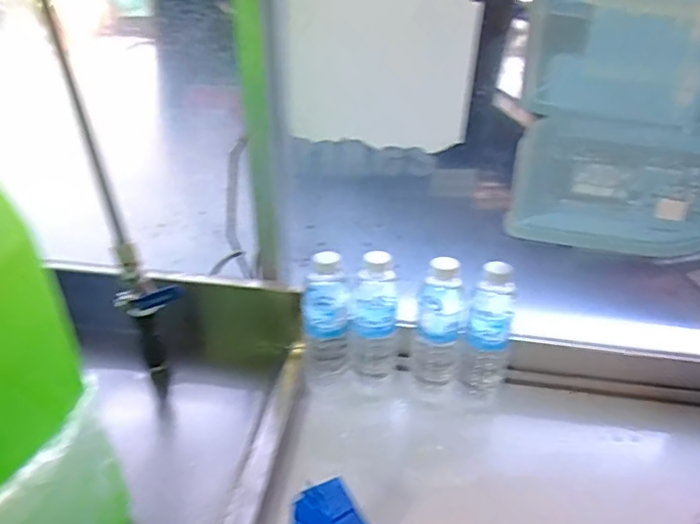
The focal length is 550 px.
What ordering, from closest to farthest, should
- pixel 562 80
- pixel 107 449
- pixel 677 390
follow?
pixel 107 449 < pixel 562 80 < pixel 677 390

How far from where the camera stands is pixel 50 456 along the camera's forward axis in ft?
1.23

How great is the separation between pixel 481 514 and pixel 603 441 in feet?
0.69

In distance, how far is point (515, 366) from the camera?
76.3 centimetres

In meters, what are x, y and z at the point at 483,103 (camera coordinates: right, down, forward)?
(0.146, -0.174, 0.602)

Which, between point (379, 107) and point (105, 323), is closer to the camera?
point (379, 107)

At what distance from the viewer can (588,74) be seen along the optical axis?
1.830 ft

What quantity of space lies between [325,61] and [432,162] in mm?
184

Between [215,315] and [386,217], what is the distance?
29.5cm

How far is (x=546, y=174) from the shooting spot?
2.080 feet

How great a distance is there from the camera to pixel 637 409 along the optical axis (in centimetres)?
74.5

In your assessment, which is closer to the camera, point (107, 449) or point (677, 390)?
point (107, 449)

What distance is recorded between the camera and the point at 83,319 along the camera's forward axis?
29.08 inches

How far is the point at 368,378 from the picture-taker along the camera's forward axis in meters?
0.75

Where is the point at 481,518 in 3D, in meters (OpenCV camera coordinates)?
(0.148, 0.289, 0.620)

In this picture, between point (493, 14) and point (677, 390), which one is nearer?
point (493, 14)

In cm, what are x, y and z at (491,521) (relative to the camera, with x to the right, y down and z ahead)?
(15.9, 29.2, 61.9)

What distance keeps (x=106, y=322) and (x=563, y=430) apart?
63.3 centimetres

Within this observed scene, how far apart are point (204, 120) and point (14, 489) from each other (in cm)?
49.5

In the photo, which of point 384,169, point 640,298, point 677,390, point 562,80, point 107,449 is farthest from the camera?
point 640,298

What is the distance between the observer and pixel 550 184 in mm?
638

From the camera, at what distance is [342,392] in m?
0.75

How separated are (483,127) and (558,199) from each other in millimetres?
127
